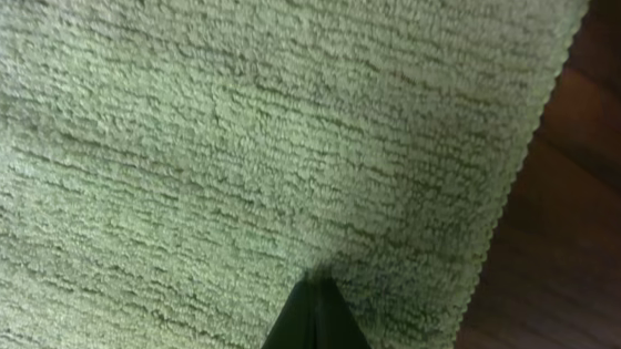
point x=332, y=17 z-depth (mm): 77
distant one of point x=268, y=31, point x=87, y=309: point x=87, y=309
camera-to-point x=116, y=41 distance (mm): 86
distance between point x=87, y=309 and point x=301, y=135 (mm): 82
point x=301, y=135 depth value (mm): 84
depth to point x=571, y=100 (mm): 75
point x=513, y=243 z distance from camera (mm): 84
